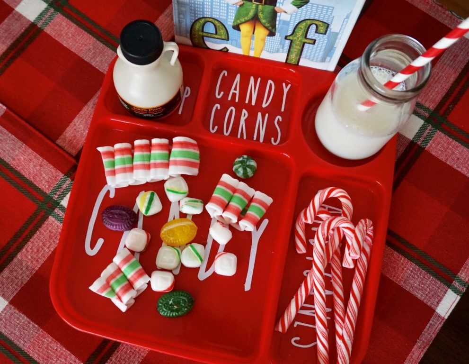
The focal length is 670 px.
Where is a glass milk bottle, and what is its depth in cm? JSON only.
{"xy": [367, 85], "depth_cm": 44.3}
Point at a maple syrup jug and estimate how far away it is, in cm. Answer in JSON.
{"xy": [147, 71], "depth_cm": 46.5}
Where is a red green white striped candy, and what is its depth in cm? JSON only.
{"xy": [141, 161], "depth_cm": 49.6}
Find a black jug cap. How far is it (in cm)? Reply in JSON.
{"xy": [141, 42], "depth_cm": 44.9}
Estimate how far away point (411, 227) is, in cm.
52.6
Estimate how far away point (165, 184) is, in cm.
49.8
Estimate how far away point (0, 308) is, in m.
0.51
